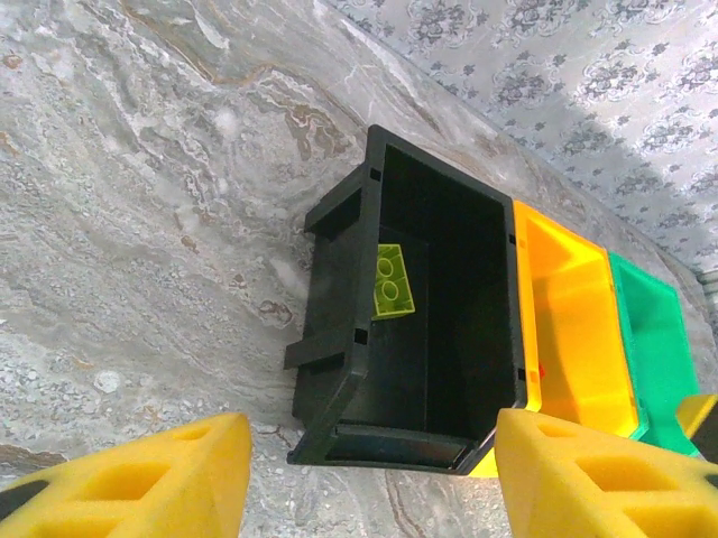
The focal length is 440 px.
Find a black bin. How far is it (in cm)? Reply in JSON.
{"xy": [399, 392], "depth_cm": 29.5}
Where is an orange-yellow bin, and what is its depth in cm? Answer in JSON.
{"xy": [577, 370], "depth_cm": 34.8}
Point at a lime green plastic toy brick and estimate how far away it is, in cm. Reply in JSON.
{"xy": [393, 297], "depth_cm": 29.0}
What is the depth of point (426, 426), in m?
0.296
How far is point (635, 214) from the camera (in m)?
0.624
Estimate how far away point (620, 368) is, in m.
0.323
